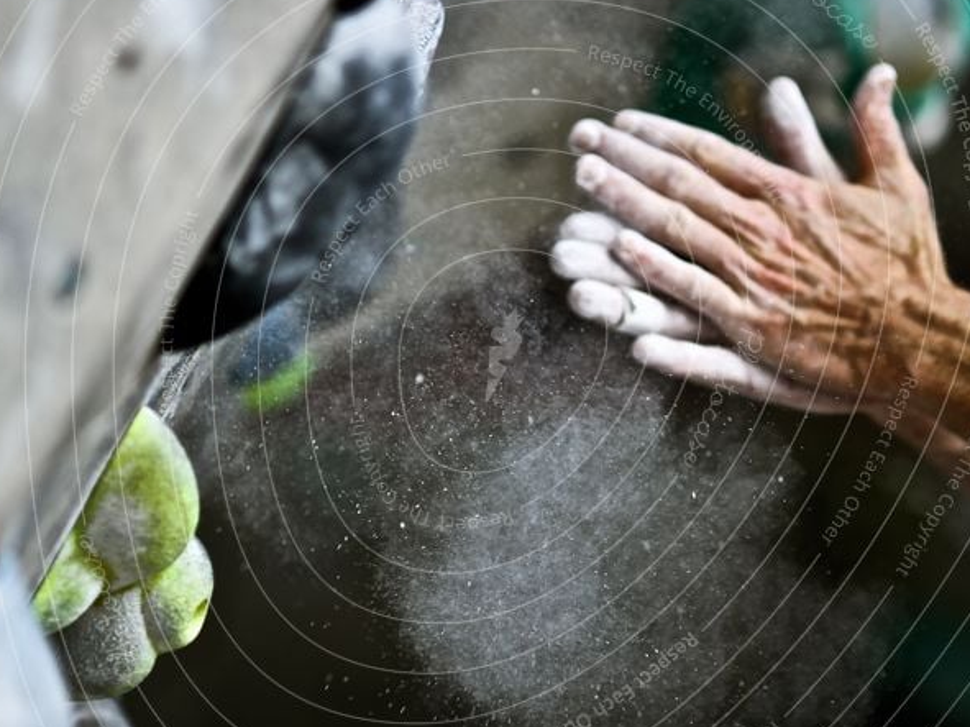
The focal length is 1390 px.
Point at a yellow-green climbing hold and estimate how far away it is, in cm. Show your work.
Location: (141, 504)
Edges: (120, 588), (161, 420)
Apparent span = √((161 - 120)² + (588 - 420)²) = 173 px
Actual span ≈ 9.0 cm
Distance from the camera = focal length · actual span / apparent span = 1390 · 9.0 / 173 = 72.3 cm
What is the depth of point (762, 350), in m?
0.733
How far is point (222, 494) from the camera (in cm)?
73.2
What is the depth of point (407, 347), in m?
0.731
